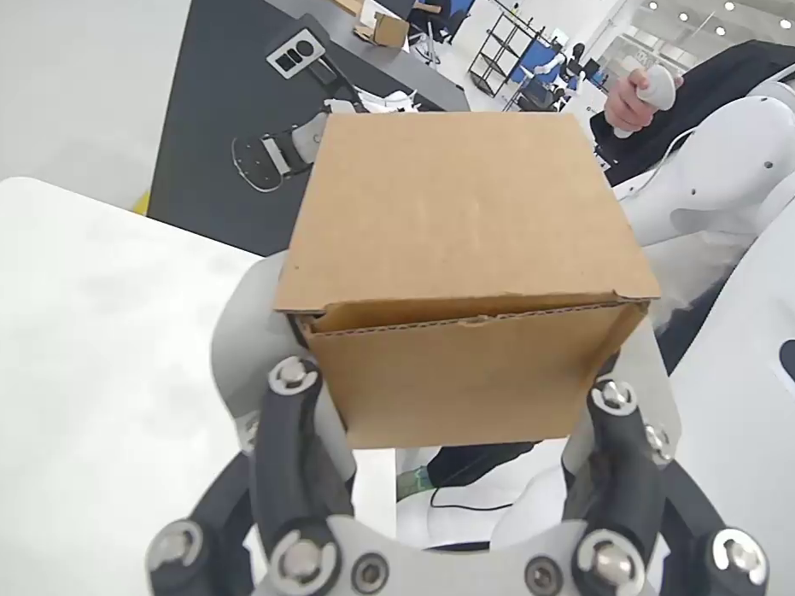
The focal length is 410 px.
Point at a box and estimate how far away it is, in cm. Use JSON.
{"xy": [388, 30], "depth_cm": 119.3}
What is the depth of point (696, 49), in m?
5.711
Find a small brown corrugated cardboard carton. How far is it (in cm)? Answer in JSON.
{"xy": [464, 277], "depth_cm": 8.4}
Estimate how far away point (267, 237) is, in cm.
133.1
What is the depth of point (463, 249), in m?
0.088
